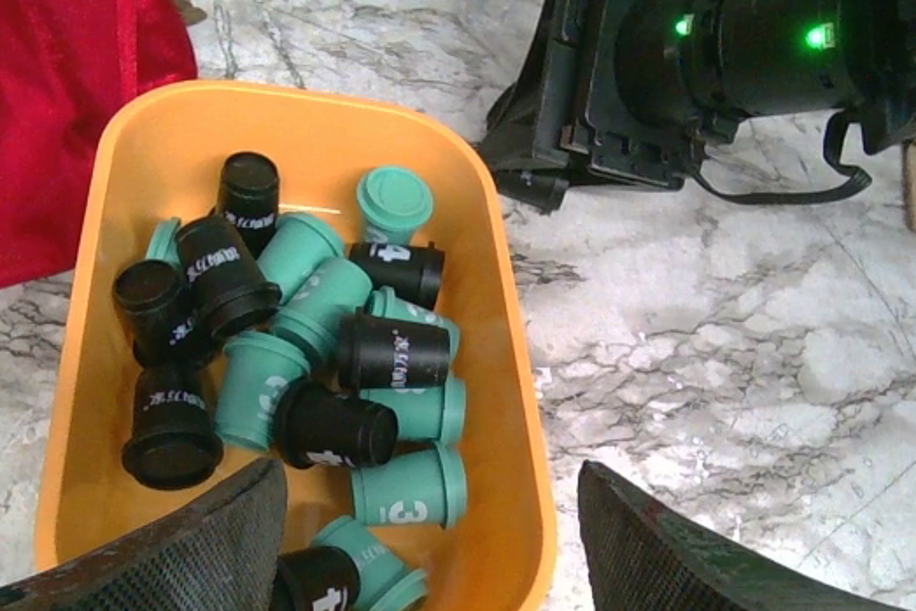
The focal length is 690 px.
If the gripper were moved 10 inches forward, would its fingertips pass beyond the orange basket at <163, 147>?
(A) No (B) Yes
(B) Yes
is the red cloth at <7, 65> left of your jaws?
(A) Yes (B) No
(A) Yes
For the red cloth at <7, 65> to reach the location of the orange basket at <163, 147>, what distances along the camera's left/right, up/down and forward/back are needed?
(A) left by 3.0 inches, down by 1.7 inches, back by 0.5 inches (B) left by 3.0 inches, up by 1.7 inches, back by 0.5 inches (C) right by 3.0 inches, up by 1.7 inches, back by 0.5 inches (D) right by 3.0 inches, down by 1.7 inches, back by 0.5 inches
(D) right by 3.0 inches, down by 1.7 inches, back by 0.5 inches
